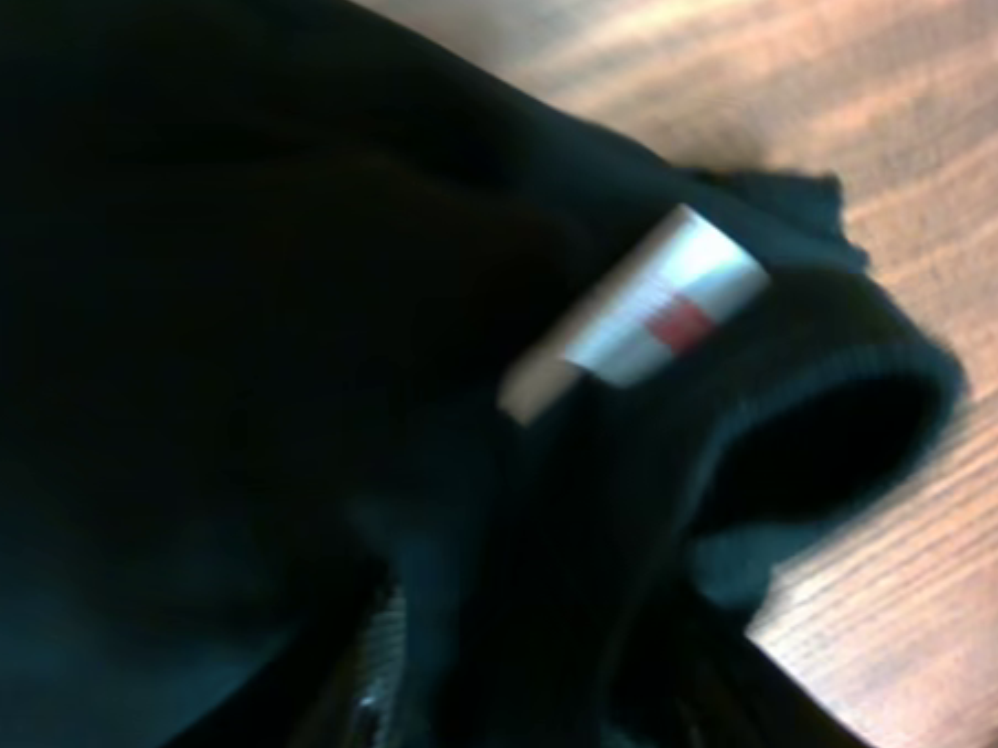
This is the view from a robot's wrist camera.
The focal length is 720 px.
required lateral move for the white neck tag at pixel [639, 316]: right
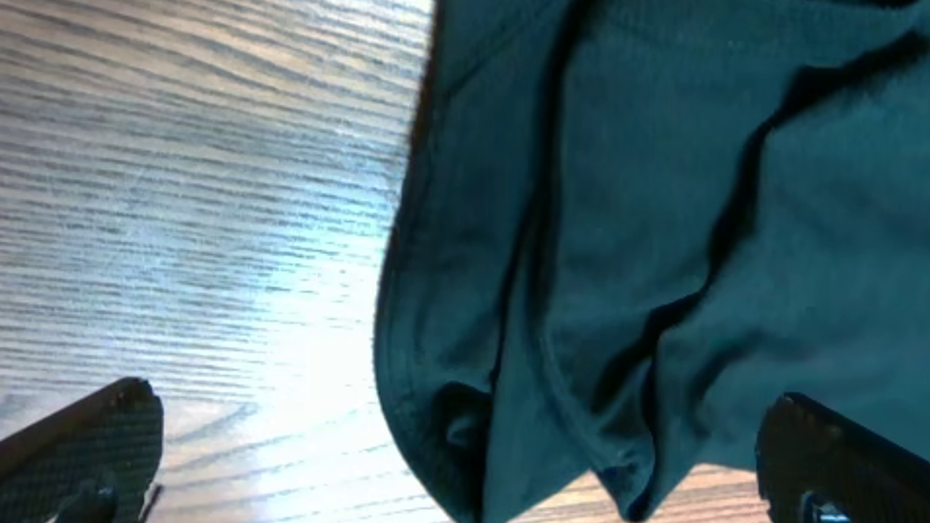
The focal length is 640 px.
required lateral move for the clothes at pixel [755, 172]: right
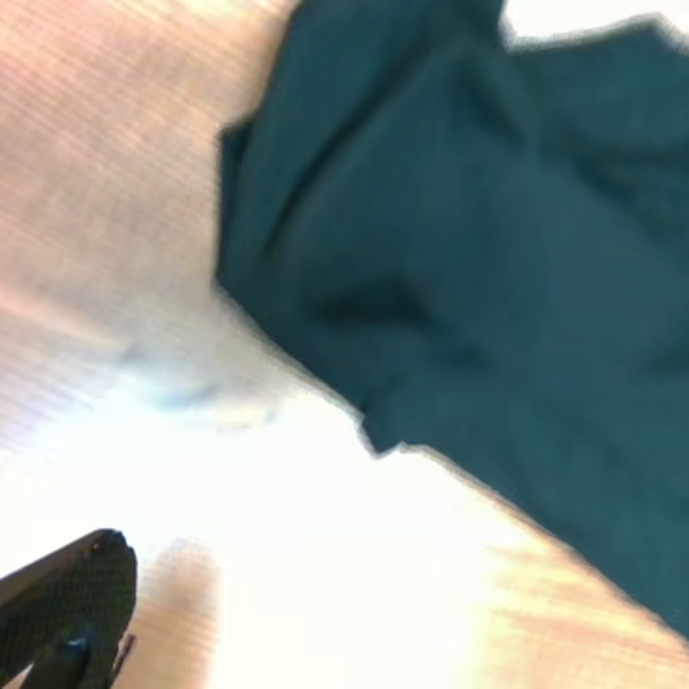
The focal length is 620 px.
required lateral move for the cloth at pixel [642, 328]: right
